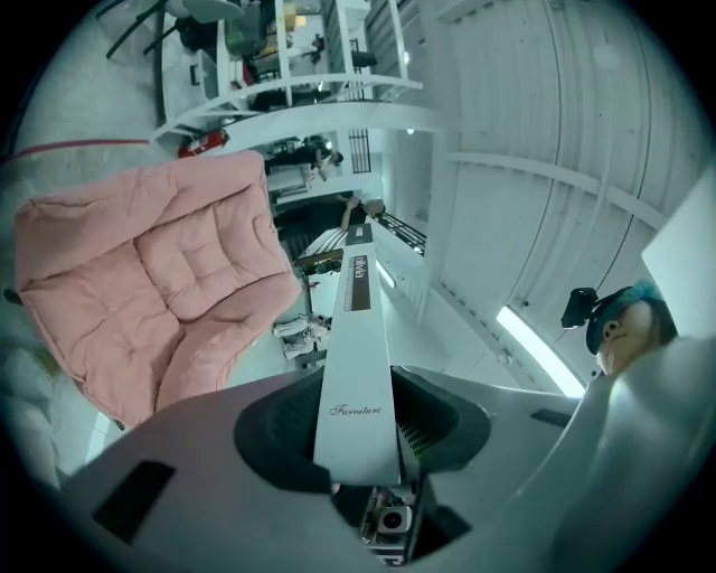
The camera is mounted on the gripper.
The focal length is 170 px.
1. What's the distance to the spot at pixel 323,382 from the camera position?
8 cm
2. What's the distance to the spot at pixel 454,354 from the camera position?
270 cm
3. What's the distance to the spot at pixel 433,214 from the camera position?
210 cm
